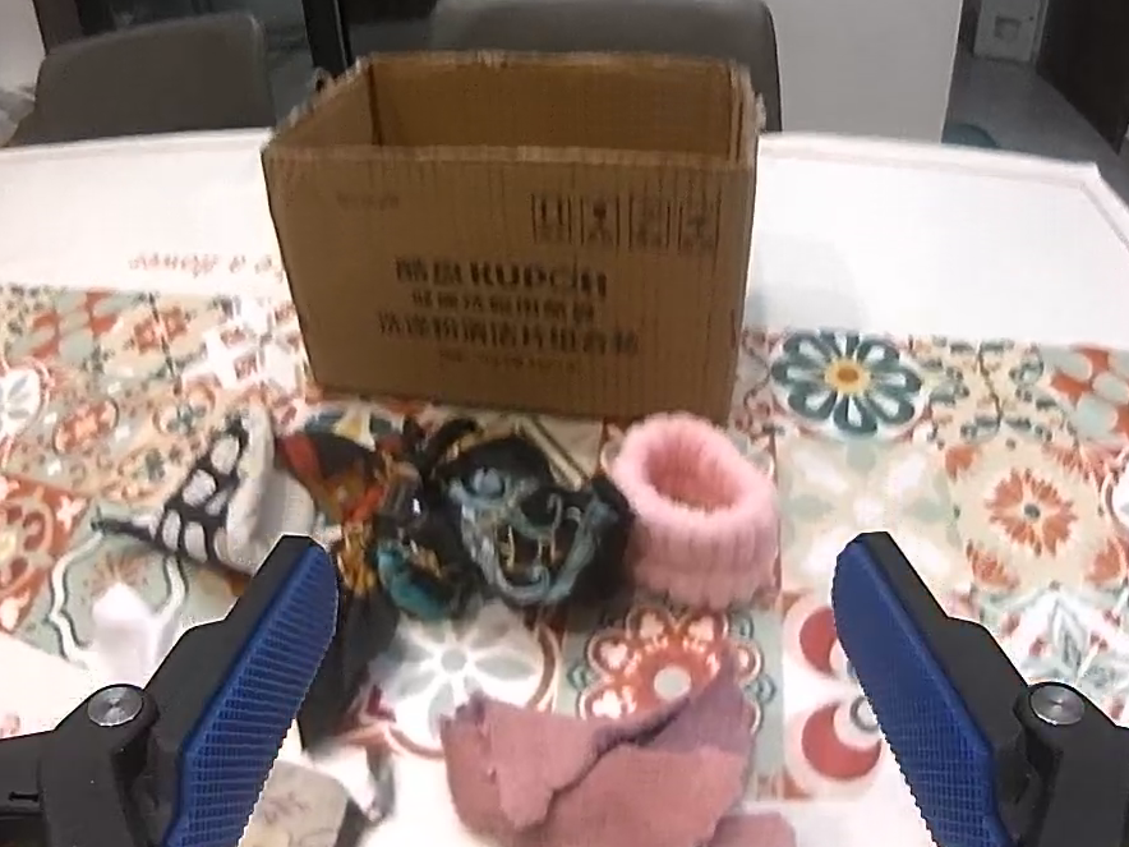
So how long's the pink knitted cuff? 8.6 centimeters
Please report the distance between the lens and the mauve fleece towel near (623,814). 22.0 centimeters
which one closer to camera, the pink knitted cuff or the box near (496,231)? The pink knitted cuff
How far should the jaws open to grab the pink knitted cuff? 5.8 centimeters
